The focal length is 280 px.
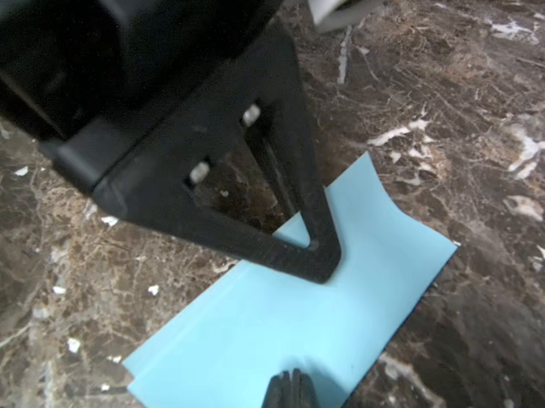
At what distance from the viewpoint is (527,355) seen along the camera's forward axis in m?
0.096

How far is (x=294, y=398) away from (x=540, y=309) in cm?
10.4

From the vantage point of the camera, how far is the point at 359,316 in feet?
0.352

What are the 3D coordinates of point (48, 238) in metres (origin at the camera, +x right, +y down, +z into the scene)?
(-0.107, 0.016, 0.142)

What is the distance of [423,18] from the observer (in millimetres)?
229

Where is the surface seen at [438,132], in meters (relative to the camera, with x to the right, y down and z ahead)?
(0.095, -0.037, 0.160)

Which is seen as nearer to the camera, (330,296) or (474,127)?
(330,296)

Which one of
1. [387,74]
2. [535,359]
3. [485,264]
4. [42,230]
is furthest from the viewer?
[387,74]

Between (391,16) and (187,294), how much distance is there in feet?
0.819

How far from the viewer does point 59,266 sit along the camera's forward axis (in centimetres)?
13.2

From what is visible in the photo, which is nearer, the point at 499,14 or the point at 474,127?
the point at 474,127

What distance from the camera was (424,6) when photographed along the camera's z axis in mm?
241

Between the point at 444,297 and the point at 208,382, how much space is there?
0.316 feet

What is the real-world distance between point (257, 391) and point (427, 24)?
0.864 feet

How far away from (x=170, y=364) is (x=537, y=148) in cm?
20.4

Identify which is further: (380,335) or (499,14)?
(499,14)

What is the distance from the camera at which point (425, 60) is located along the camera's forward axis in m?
0.199

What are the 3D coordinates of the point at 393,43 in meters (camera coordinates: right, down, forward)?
(0.090, -0.110, 0.213)

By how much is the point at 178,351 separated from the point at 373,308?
76 mm

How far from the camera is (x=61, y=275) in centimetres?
13.0

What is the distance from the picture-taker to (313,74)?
0.654 feet

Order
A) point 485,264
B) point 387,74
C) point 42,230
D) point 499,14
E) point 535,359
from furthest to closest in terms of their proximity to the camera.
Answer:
1. point 499,14
2. point 387,74
3. point 42,230
4. point 485,264
5. point 535,359

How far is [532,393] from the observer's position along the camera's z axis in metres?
0.090
